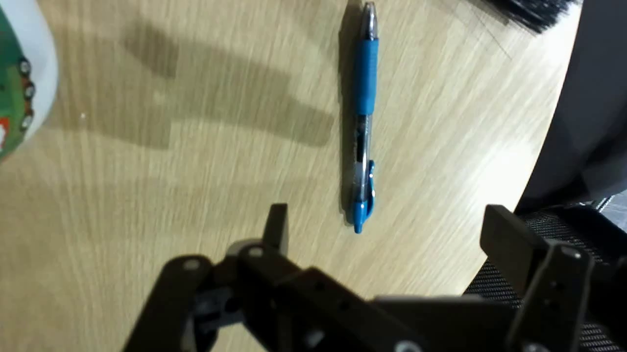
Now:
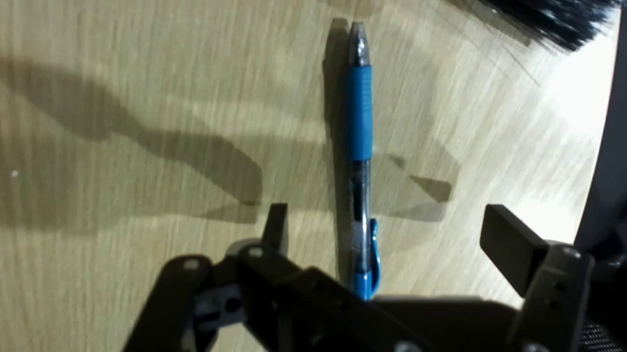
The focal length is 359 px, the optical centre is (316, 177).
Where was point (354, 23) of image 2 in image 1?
[367, 3]
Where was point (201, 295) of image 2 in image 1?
on the gripper
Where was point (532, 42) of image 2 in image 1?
[509, 23]
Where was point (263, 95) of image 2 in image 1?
[289, 58]
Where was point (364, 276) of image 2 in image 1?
[361, 205]
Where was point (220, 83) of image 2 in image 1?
[254, 47]
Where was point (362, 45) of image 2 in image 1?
[372, 21]
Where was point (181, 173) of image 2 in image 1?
[219, 119]
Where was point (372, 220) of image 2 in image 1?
[370, 161]
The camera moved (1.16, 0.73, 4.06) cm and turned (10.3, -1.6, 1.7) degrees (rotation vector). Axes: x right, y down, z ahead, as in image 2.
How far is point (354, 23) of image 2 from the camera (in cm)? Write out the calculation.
Match in image 1: (367, 3)
Lens distortion: small
With the camera's turn undone = (367, 3) rotated by (-10.3, 1.6, -1.7) degrees = (370, 75)
Parallax in y = 75 − 23 = 52 px
Pixels from centre = 75 − 177 = -102 px
Depth = (focal length × move down − pixels from centre × move ahead) ÷ parallax = (359 × 0.73 − (-102) × 4.06) ÷ 52 = (262.07 − (-414.12)) ÷ 52 = 676.19 ÷ 52 = 13.0 cm
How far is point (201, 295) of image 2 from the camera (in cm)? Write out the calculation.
Match in image 1: it moves with the camera, so can't triangulate
Depth ≈ 9.8 cm
